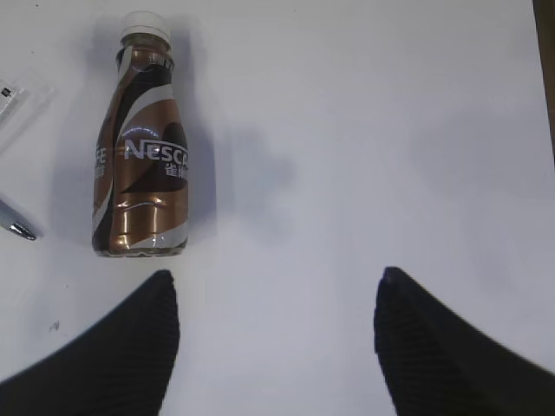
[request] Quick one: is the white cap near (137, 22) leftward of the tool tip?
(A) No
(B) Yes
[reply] B
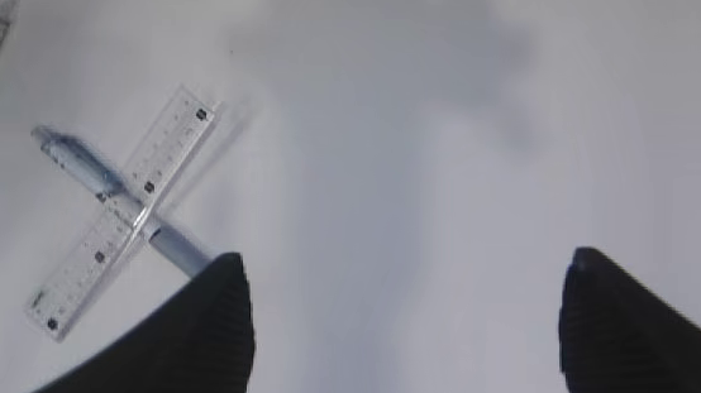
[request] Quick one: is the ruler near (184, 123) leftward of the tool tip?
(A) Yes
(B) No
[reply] A
